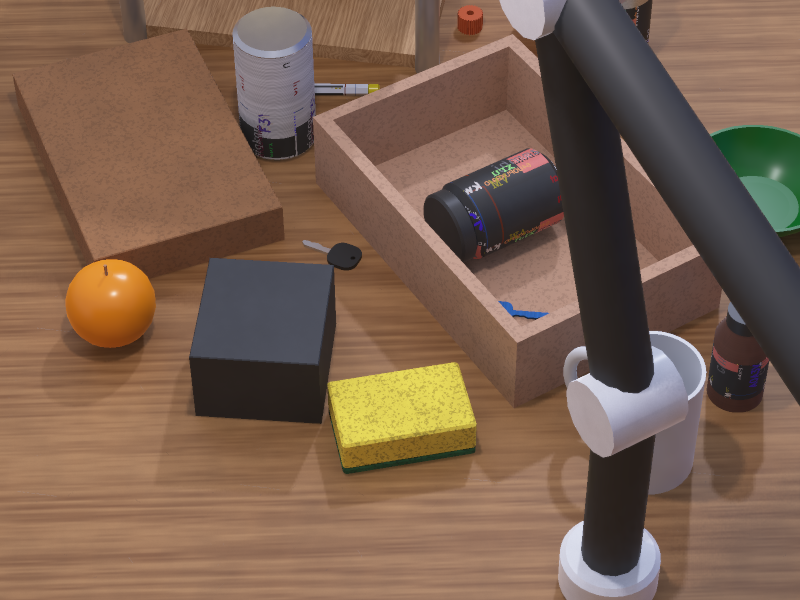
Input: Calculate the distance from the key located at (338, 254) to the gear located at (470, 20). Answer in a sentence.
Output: My estimate is 1.0 feet.
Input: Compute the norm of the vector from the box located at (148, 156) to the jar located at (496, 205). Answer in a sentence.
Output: It's about 1.0 feet.
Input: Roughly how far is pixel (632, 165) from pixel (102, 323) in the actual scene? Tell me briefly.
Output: ~1.5 feet
